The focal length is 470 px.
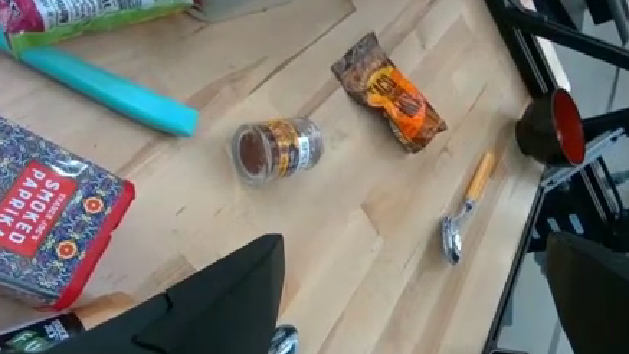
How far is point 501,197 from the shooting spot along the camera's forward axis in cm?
57.4

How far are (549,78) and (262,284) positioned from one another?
741mm

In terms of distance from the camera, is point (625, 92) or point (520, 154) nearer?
point (520, 154)

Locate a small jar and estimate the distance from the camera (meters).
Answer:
(275, 147), 0.309 meters

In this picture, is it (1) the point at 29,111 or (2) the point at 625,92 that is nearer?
(1) the point at 29,111

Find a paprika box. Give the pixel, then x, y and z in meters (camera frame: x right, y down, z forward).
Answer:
[5,200], at (-0.127, 0.010, 0.210)

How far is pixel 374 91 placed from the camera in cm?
43.4

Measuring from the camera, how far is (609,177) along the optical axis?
811 millimetres

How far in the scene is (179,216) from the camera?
0.30 metres

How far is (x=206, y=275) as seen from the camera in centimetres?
8.5

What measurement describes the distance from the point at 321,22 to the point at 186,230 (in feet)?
0.73

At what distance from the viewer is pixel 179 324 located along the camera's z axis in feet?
0.22

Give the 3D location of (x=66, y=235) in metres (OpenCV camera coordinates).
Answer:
(-0.108, 0.026, 0.220)

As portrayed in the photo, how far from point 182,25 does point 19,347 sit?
0.697ft

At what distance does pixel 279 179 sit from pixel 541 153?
1.381ft

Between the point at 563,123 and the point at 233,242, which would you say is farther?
the point at 563,123

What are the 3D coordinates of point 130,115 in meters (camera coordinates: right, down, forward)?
(-0.106, -0.036, 0.288)

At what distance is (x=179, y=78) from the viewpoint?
12.54 inches

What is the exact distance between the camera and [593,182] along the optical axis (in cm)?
75.9
